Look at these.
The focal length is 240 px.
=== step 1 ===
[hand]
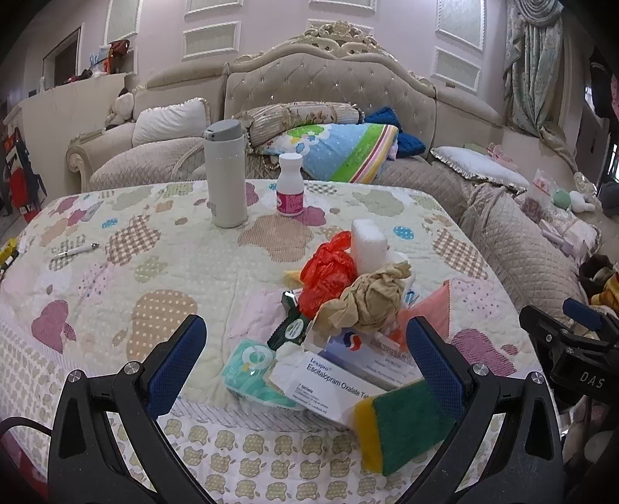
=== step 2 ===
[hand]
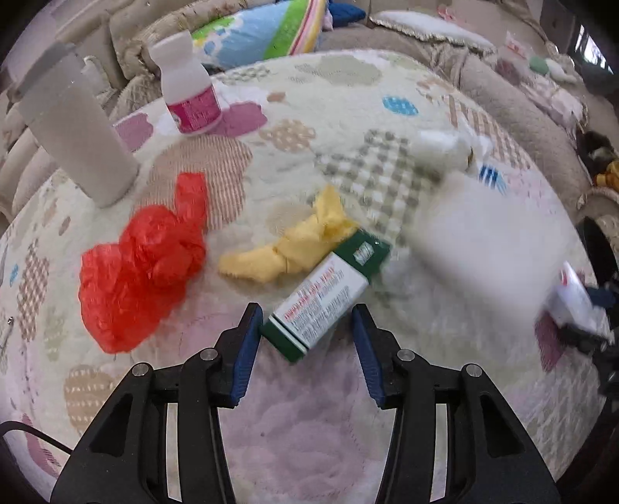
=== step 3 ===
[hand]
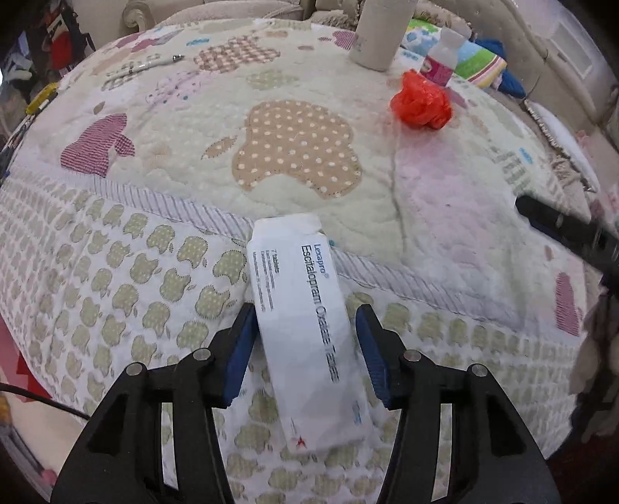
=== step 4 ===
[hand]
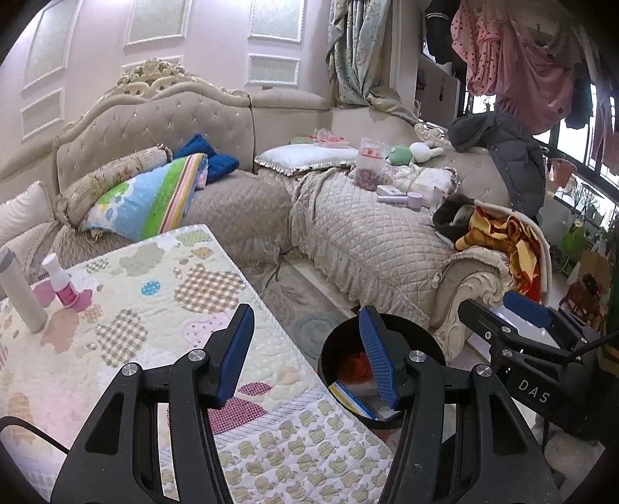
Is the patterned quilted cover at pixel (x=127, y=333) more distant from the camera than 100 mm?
Yes

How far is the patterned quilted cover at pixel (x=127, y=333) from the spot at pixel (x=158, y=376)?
323 mm

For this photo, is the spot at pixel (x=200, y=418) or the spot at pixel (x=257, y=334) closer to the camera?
The spot at pixel (x=200, y=418)

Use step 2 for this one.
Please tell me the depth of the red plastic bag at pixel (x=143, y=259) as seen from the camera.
95 mm

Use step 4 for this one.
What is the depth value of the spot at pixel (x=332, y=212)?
1050 mm

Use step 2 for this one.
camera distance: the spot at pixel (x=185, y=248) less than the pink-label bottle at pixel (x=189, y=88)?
Yes

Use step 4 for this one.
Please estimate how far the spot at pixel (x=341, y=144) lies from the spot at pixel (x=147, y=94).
1449 mm

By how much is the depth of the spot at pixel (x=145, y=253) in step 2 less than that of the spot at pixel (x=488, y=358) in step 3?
32 mm

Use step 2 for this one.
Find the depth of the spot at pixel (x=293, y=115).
203 mm

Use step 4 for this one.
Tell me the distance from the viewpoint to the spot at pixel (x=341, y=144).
1562 mm

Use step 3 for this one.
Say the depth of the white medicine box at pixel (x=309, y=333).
104 mm

